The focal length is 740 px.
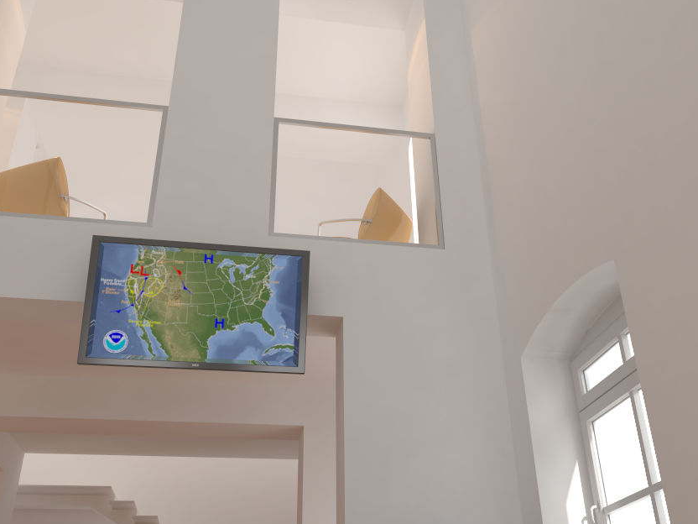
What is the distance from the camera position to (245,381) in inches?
286

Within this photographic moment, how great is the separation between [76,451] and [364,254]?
571cm

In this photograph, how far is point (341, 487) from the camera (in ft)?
15.2

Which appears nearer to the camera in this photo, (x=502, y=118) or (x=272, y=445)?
(x=502, y=118)

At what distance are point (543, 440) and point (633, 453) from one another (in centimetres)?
60

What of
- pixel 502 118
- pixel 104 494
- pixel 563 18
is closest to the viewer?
pixel 563 18

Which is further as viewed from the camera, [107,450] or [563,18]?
[107,450]

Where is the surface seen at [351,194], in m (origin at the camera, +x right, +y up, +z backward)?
(0.02, 0.51, -5.64)

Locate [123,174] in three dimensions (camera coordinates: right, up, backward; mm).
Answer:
(-1616, 629, -5400)

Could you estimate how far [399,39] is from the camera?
8.22m

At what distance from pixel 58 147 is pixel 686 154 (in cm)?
422

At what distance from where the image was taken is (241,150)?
565 cm

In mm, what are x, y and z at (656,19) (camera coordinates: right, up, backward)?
(1444, 1137, -3458)

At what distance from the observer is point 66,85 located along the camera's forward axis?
849 cm

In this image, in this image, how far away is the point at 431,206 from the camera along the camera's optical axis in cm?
571

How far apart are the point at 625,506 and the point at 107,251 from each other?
11.3 feet

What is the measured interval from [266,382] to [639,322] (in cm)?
452

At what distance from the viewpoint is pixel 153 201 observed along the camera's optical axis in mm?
5316

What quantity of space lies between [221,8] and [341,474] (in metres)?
3.99

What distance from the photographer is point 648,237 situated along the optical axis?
339 centimetres

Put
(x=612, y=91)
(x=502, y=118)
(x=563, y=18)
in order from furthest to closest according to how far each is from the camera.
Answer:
(x=502, y=118) → (x=563, y=18) → (x=612, y=91)

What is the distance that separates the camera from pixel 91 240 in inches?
200

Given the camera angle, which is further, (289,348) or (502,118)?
(502,118)
